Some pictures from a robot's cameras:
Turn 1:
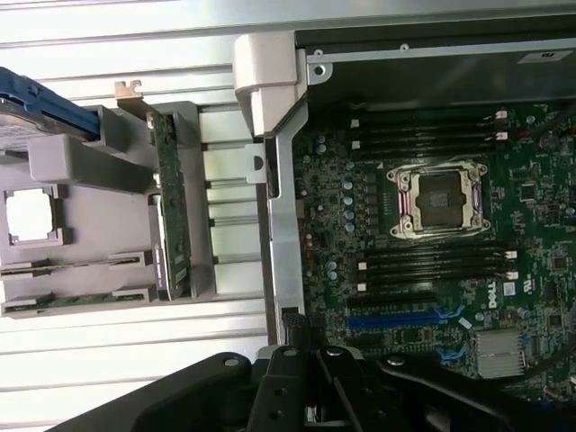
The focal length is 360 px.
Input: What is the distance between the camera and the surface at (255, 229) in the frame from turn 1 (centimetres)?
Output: 37.1 cm
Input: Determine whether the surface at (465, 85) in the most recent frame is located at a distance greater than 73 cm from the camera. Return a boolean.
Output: False
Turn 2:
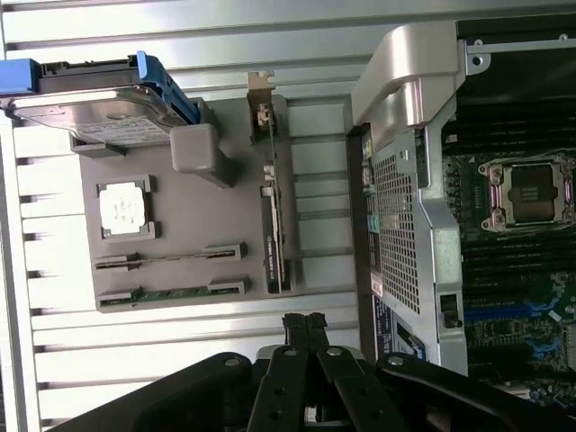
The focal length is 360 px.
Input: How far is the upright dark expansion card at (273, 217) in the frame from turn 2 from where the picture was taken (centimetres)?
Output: 29.1 cm
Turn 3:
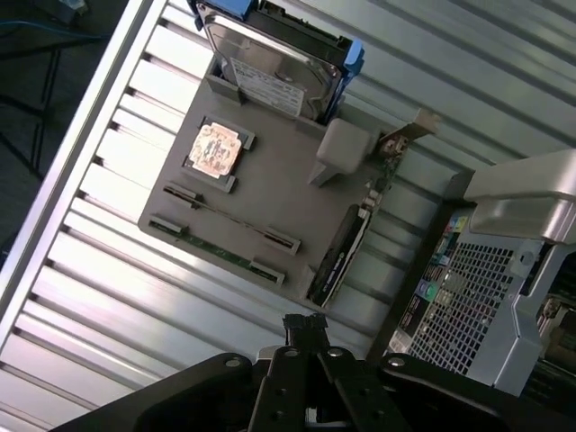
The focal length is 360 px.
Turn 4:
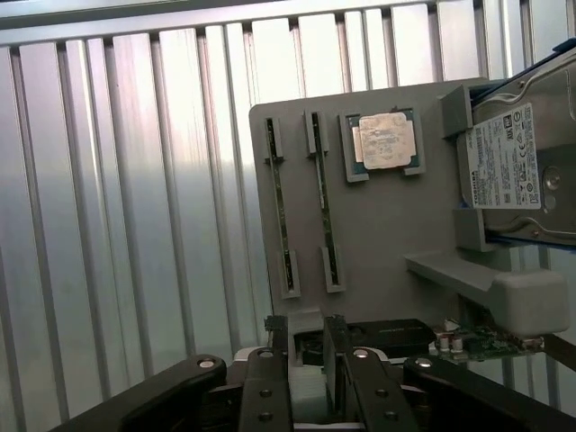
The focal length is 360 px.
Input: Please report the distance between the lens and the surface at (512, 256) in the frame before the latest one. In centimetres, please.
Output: 23.9 cm
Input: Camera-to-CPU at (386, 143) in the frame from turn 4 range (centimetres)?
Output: 28.4 cm
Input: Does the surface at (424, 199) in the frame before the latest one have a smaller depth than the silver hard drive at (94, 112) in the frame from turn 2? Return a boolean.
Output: False
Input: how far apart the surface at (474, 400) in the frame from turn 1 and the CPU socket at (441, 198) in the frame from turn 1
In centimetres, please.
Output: 29.9 cm
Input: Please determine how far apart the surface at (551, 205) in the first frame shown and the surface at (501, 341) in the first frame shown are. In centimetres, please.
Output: 14.6 cm
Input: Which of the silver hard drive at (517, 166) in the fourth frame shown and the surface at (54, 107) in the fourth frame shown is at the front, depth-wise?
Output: The silver hard drive at (517, 166) in the fourth frame shown
